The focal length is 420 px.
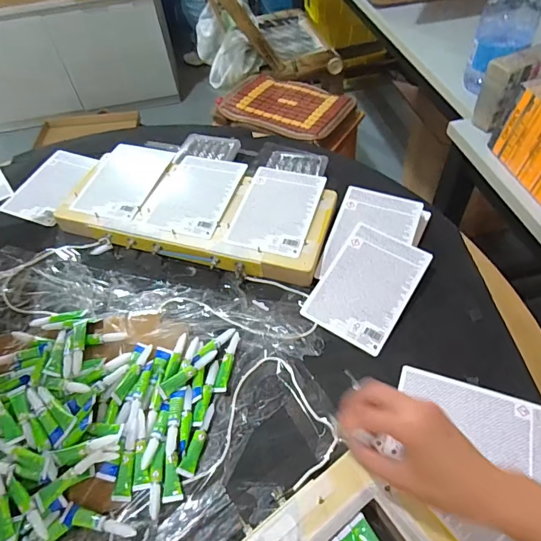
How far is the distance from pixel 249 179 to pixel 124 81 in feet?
6.064

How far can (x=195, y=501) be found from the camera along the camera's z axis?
44.2 cm

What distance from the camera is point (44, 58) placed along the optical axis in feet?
6.802

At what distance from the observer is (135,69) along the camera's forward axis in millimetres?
2140

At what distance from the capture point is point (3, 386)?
512mm

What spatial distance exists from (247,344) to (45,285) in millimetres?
329

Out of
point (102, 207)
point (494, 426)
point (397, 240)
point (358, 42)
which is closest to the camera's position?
point (494, 426)

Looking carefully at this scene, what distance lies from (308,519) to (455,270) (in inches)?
15.25

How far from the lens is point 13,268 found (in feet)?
2.151

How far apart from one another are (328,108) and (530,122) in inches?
21.98

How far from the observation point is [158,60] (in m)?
2.107

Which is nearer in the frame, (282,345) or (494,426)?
(494,426)

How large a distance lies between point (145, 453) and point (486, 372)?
1.350 ft

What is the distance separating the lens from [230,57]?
1.319 meters

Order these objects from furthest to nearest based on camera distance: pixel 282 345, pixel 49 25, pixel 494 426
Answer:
pixel 49 25
pixel 282 345
pixel 494 426

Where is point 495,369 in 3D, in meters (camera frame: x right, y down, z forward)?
(0.276, 0.122, 0.517)

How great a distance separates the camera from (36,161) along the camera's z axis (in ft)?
2.691

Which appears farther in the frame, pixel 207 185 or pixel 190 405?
pixel 207 185

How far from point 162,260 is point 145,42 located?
1.836m

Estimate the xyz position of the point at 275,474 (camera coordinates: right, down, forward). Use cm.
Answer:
(0.5, 22.3, 45.8)

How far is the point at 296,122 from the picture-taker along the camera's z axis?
3.645 feet

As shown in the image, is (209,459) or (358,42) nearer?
(209,459)

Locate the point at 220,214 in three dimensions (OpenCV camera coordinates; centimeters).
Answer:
(-7.6, -8.5, 64.1)
